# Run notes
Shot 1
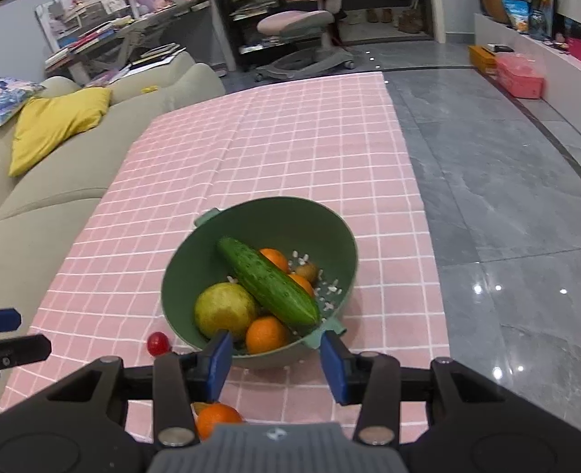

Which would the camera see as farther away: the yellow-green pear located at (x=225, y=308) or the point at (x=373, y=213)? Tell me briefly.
The farther one is the point at (x=373, y=213).
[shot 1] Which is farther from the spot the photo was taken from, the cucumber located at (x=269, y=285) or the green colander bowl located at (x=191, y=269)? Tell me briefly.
The green colander bowl is more distant.
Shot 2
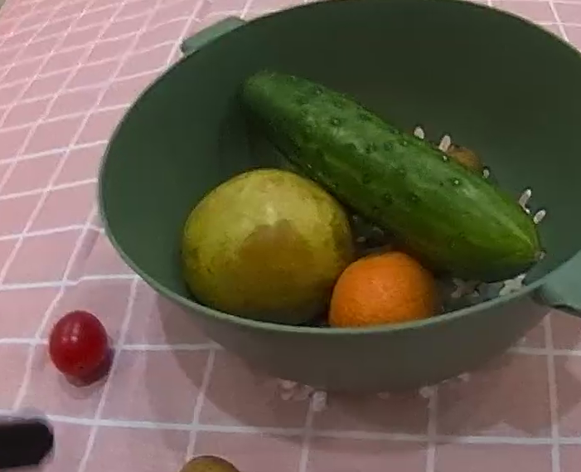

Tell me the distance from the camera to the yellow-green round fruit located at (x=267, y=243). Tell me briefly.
Depth: 220mm.
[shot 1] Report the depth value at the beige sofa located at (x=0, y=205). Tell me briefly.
Roughly 908mm.
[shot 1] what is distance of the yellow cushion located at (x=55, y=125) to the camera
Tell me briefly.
It's about 1030mm away.
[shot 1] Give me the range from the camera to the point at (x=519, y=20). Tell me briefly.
The depth is 1365mm.
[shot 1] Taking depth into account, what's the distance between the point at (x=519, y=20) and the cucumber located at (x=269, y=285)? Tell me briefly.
That's roughly 2197mm.
